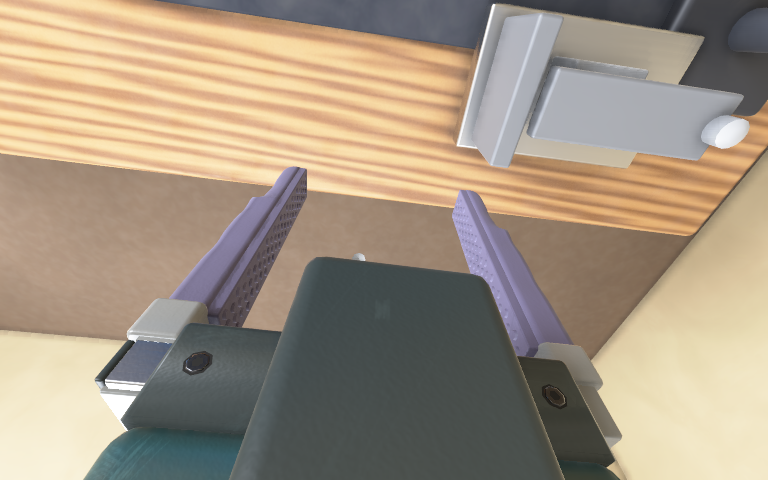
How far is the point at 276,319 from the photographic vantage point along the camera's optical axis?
1.650 m

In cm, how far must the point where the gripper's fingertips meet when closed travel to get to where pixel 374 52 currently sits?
25.2

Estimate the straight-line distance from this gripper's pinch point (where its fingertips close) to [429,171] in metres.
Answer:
0.267

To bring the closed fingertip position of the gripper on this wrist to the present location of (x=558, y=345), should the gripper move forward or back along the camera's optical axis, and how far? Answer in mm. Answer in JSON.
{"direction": "back", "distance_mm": 85}

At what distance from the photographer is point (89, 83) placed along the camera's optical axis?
1.187ft

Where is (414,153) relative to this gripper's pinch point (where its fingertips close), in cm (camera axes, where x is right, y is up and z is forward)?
(4.1, 8.8, 23.7)

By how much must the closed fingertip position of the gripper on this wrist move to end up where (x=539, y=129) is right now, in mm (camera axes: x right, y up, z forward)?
(136, 70, 99)

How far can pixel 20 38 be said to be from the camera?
0.337 m

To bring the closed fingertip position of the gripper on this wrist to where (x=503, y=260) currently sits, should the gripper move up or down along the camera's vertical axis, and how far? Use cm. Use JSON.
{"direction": "down", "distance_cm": 3.3}

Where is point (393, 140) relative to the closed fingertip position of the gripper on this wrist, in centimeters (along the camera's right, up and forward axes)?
(1.3, 10.3, 22.8)

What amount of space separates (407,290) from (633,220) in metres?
0.551

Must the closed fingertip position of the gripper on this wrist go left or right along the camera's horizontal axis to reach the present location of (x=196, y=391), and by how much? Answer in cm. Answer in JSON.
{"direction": "left", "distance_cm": 3.0}

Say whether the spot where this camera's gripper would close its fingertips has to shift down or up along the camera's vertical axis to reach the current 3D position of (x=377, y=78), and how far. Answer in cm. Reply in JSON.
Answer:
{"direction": "up", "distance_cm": 16.1}

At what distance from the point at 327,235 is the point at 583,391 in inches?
51.30

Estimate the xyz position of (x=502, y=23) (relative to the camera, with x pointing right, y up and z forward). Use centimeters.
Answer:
(11.6, 21.2, 30.0)

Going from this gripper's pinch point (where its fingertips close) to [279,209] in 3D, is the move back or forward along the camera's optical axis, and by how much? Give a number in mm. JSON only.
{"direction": "back", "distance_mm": 45}

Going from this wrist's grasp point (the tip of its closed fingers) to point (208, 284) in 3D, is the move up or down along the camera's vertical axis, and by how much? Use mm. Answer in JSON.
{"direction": "down", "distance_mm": 38}

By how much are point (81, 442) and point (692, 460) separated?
2579 millimetres

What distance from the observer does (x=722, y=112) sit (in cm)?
25.6

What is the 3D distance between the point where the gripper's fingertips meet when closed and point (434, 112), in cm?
25.3
